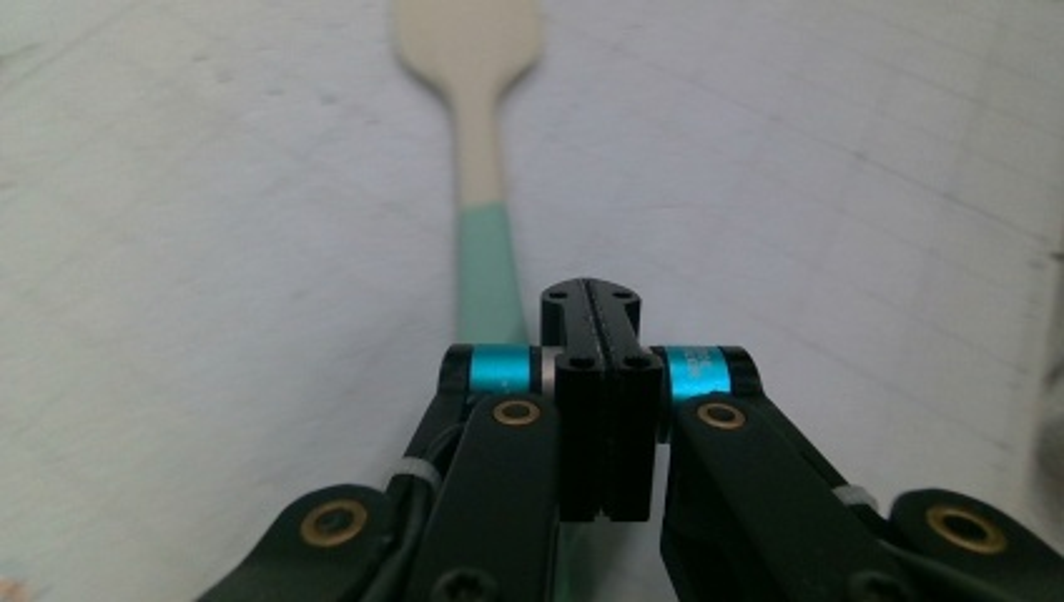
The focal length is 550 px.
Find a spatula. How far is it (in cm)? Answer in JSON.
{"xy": [470, 41], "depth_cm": 15.6}
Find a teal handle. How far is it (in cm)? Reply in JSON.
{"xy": [490, 292], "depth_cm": 11.8}
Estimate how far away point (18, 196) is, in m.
0.13
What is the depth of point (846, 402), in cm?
11.3
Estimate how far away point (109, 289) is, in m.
0.12
